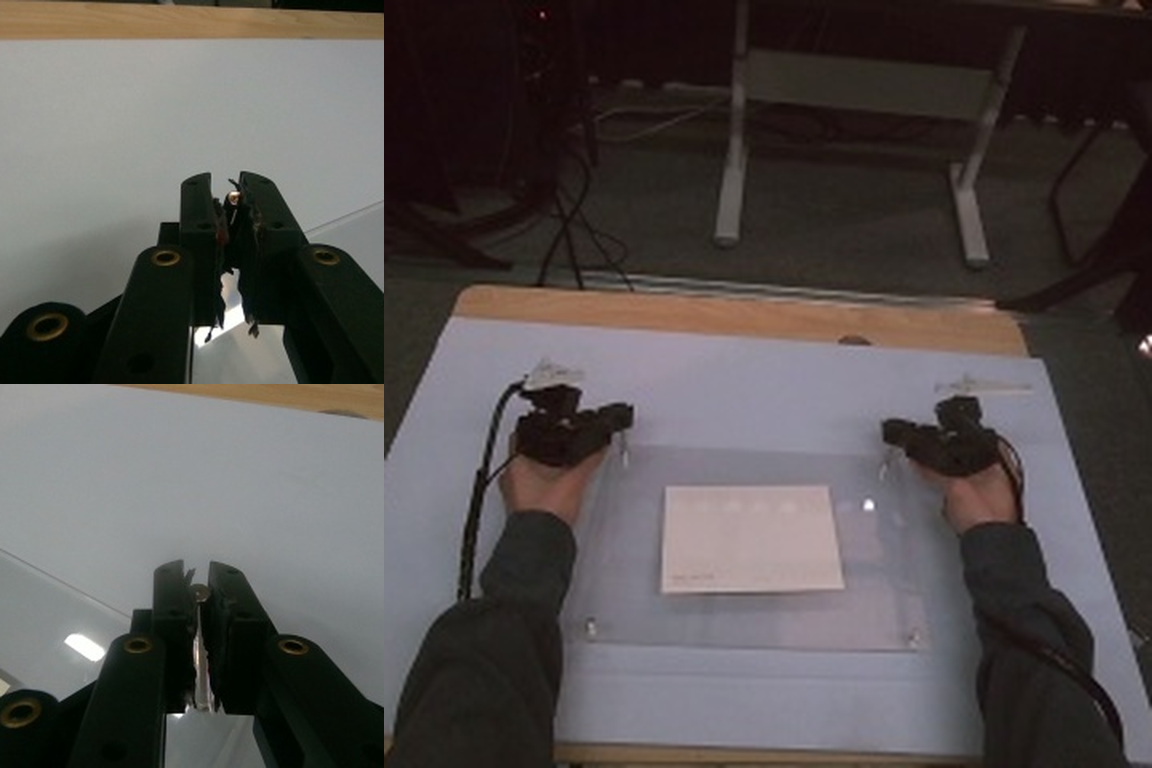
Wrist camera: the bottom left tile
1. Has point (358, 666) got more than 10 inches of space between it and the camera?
no
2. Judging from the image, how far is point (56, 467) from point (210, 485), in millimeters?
117 millimeters
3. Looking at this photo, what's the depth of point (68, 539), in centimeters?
20.0 centimeters
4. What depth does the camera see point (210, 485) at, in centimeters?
20.6 centimeters
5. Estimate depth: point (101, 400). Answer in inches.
11.3 inches
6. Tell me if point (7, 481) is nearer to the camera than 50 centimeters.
yes
